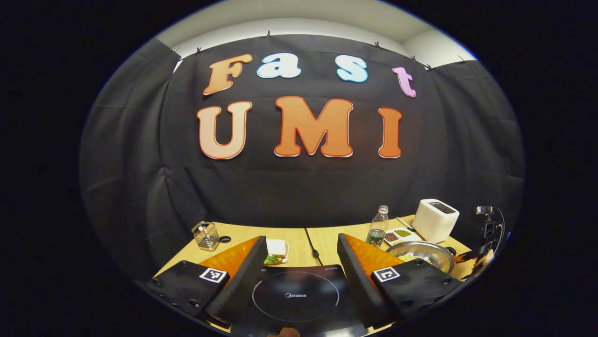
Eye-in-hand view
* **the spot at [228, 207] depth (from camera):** 70.5 cm
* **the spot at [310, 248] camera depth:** 52.7 cm
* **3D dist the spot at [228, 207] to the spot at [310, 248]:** 47.2 cm
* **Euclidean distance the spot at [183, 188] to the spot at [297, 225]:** 67.5 cm
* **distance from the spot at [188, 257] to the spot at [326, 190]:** 69.9 cm
